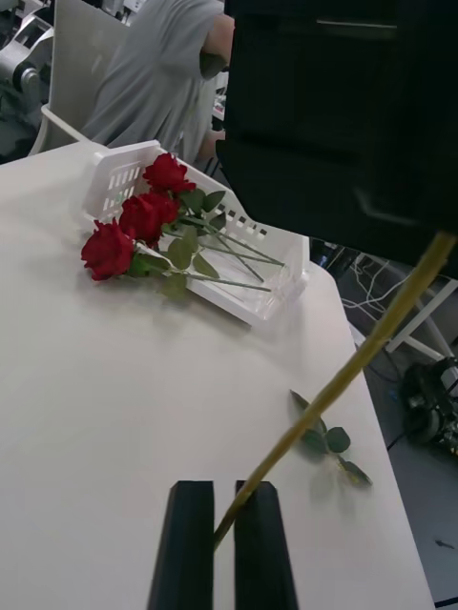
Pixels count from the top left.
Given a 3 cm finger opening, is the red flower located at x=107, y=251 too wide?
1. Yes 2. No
1
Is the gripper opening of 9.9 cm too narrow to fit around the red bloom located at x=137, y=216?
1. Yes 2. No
2
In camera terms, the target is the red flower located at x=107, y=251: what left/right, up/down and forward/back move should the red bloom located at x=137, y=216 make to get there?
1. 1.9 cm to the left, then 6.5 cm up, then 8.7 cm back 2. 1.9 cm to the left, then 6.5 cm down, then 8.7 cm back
2
